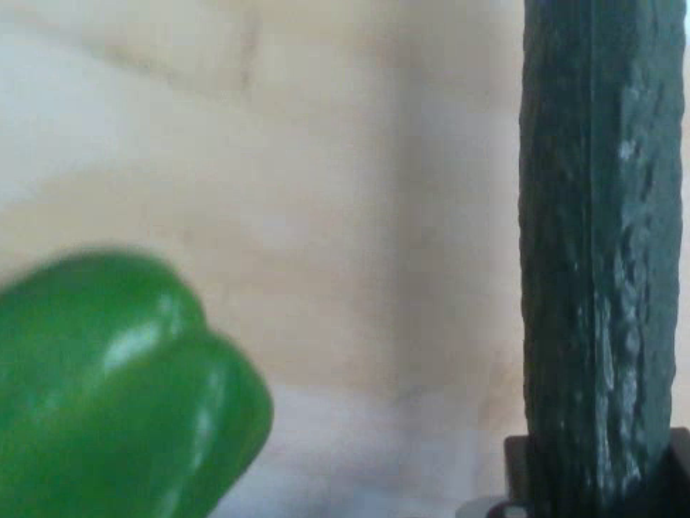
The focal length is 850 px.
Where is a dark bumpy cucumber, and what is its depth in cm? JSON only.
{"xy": [603, 283], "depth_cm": 15.7}
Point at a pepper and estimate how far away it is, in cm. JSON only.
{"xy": [106, 453], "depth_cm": 16.5}
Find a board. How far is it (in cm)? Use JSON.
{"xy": [347, 241], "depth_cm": 24.3}
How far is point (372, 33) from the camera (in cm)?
25.3
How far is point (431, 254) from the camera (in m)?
0.251
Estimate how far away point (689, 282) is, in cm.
27.6
